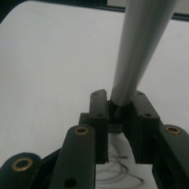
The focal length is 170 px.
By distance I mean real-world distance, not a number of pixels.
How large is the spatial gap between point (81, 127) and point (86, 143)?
11mm

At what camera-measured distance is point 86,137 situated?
0.226 ft

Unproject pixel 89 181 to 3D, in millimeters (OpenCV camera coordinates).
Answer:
(-1, 25, 48)

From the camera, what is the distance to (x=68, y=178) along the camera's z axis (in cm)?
5.0

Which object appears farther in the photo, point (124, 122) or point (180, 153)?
point (124, 122)

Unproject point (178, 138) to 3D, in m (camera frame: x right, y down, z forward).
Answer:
(0.033, 0.017, 0.066)

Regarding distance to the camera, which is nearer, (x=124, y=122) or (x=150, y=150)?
(x=150, y=150)

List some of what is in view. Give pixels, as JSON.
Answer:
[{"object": "marker", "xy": [139, 47]}]

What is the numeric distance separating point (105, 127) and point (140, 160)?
0.073ft

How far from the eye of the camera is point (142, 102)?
0.300 ft

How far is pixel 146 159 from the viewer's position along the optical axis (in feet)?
0.259

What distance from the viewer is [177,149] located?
6.0 centimetres

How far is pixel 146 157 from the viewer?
79 mm

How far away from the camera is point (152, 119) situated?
75mm

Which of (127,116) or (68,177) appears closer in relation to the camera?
(68,177)

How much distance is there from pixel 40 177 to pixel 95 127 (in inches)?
1.20

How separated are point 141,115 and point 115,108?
0.90 inches

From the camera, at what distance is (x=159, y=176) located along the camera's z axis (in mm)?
71
